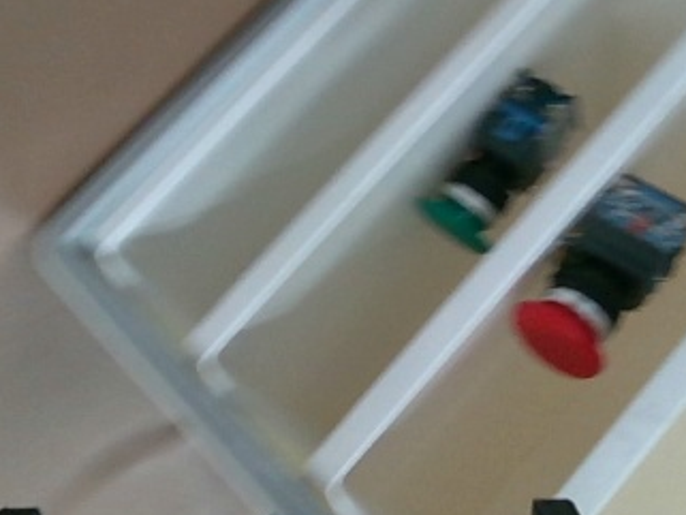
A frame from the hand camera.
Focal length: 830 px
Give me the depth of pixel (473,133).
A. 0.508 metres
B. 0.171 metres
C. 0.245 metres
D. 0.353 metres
D
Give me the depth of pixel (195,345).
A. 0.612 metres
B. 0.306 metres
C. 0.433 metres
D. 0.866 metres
B
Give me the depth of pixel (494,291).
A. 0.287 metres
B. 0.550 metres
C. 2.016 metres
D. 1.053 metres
A
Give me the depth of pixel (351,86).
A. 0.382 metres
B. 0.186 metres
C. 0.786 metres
A
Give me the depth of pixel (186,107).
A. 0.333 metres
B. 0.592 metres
A
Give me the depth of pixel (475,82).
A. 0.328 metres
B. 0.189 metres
A
